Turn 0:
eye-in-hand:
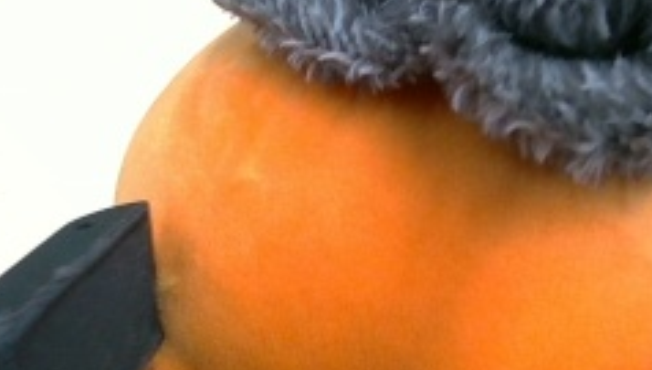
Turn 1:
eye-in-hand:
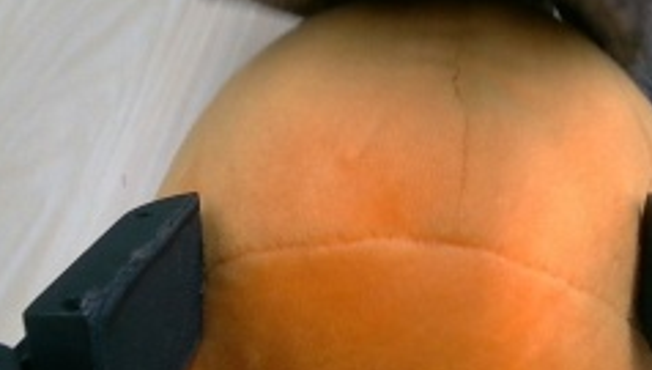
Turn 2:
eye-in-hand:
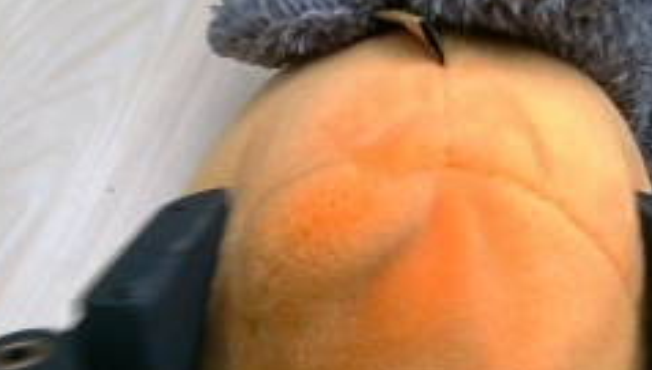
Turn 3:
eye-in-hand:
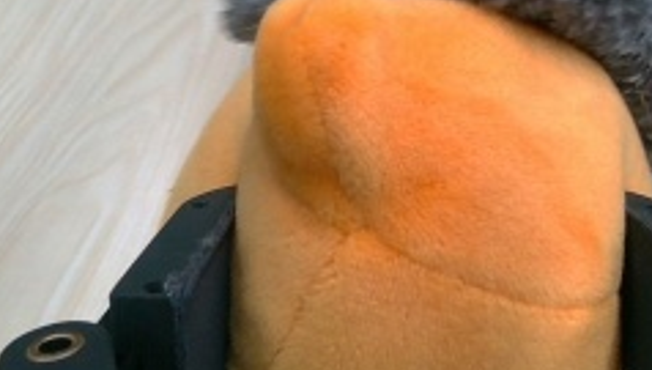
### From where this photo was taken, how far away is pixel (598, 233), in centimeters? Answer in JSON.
{"result_cm": 8.0}

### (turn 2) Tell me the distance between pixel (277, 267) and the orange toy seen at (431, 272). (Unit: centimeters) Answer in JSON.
{"result_cm": 1.9}

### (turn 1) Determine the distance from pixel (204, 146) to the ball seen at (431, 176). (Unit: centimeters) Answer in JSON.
{"result_cm": 4.1}

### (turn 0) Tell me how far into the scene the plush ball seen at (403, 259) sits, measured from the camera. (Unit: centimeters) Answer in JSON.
{"result_cm": 8.3}

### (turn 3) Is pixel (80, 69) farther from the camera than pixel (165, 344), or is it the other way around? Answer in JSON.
{"result": "pixel (80, 69)"}

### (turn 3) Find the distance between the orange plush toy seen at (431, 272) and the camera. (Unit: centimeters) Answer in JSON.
{"result_cm": 7.7}

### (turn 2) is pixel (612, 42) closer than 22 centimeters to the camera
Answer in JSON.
{"result": true}

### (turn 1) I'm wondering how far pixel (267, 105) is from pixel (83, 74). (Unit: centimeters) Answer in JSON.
{"result_cm": 18.6}

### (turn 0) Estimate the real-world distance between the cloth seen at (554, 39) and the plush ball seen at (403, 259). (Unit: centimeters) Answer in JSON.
{"result_cm": 3.8}

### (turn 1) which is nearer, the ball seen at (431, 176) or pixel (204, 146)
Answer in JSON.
{"result": "ball seen at (431, 176)"}

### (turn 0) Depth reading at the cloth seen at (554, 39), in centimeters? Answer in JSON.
{"result_cm": 8.4}

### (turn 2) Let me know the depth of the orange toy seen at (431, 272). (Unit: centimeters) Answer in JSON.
{"result_cm": 7.3}

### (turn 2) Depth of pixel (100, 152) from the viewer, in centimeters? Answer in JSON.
{"result_cm": 23.2}

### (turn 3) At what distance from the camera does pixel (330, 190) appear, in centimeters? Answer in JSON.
{"result_cm": 7.9}

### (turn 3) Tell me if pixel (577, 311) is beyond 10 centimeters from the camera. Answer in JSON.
{"result": false}

